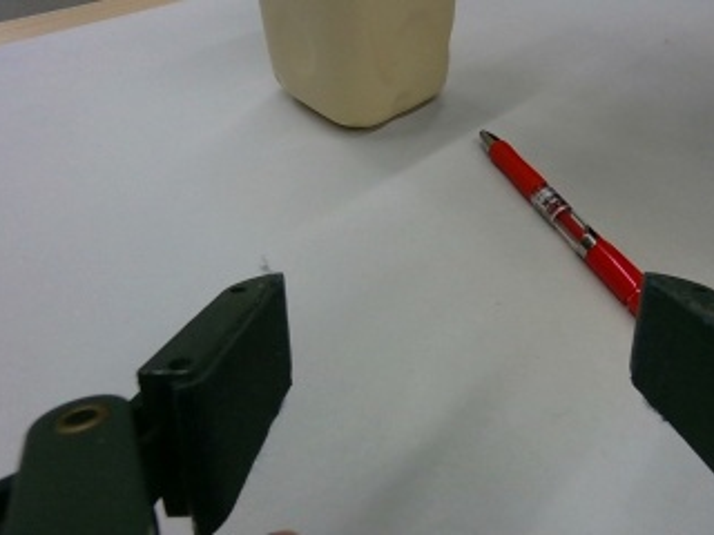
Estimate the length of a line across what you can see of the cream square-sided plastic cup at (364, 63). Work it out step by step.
Actual span ≈ 9.6 cm
Endpoints: (273, 63), (447, 63)
Span in pixels = 447 - 273 = 174 px
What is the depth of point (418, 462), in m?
0.154
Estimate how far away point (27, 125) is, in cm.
26.2
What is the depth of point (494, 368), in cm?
17.8
